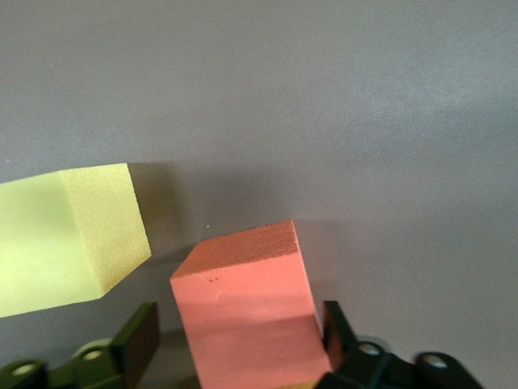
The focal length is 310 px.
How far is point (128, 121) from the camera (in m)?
0.189
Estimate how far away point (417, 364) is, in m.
0.099
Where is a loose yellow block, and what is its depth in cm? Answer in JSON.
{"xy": [65, 239], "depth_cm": 13.7}
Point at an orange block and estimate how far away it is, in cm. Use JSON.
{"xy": [243, 308], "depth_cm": 13.8}
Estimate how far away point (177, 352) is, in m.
0.204
